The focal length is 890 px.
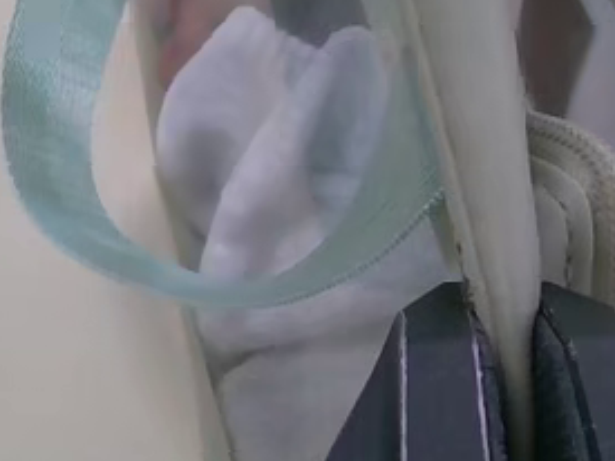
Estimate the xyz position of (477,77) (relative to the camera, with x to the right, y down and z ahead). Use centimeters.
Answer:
(1.6, -1.4, 8.3)

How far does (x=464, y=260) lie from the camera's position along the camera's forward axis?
8.2cm

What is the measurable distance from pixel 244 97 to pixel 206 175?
21 mm

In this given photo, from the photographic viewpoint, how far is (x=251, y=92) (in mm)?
211

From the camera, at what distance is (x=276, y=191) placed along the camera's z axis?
0.667 feet

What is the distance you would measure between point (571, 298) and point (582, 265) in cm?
1.4

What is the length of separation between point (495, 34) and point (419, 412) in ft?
0.123

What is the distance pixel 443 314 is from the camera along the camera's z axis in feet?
0.260

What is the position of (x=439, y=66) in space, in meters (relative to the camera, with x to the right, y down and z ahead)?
(0.012, -0.015, 0.083)

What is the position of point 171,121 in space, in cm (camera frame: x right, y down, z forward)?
(-3.2, -2.6, 21.9)

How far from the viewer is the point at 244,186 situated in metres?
0.204

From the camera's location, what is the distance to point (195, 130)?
21.6 centimetres

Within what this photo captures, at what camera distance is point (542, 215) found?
0.310 ft

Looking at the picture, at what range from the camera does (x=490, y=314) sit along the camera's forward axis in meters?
0.079

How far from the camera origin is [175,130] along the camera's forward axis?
21.8 cm
